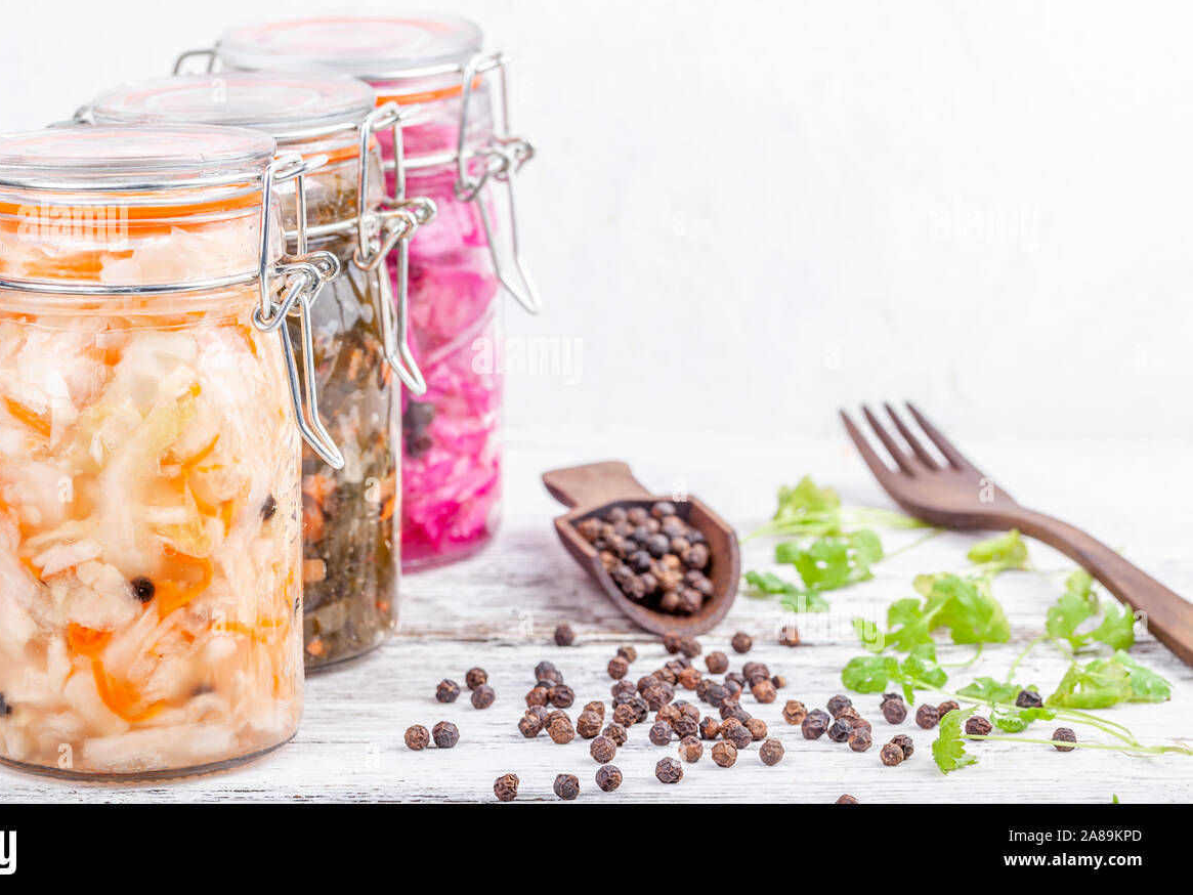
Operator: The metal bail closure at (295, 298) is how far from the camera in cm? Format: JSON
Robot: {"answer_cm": 53.4}
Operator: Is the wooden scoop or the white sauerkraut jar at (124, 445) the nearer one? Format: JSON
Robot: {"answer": "white sauerkraut jar"}
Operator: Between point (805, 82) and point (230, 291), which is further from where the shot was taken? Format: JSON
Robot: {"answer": "point (805, 82)"}
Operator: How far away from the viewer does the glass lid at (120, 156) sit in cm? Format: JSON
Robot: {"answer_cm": 50.9}
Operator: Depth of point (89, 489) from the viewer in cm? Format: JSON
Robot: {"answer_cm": 51.3}
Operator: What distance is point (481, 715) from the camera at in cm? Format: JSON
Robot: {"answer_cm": 58.2}
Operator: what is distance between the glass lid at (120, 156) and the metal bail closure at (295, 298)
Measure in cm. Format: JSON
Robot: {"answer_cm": 5.1}
